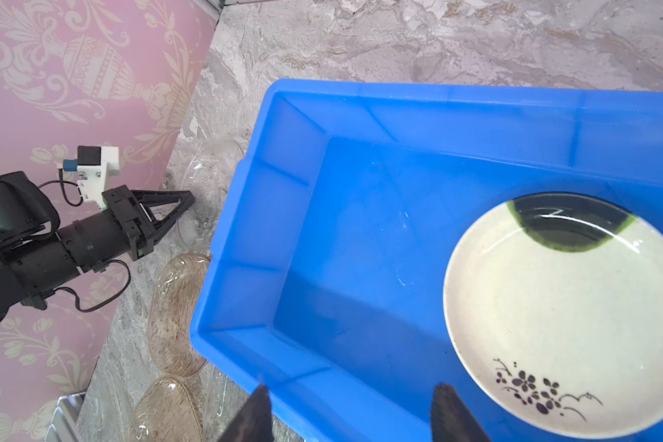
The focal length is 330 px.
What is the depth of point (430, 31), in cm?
35.7
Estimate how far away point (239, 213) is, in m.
0.312
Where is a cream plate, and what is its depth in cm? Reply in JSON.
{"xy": [577, 315], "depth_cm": 23.5}
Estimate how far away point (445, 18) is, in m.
0.350
